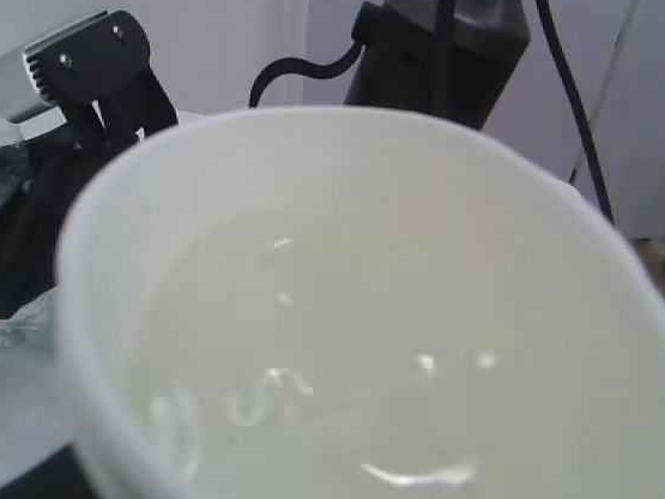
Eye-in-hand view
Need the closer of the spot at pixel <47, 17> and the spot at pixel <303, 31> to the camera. spot at pixel <47, 17>
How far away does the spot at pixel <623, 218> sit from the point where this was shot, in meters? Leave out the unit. 1.96
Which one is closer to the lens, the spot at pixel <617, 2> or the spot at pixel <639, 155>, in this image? spot at pixel <617, 2>
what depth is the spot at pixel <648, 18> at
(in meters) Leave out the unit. 1.58
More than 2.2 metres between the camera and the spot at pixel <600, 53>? No
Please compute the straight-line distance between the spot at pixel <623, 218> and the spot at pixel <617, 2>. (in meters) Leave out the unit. 0.70
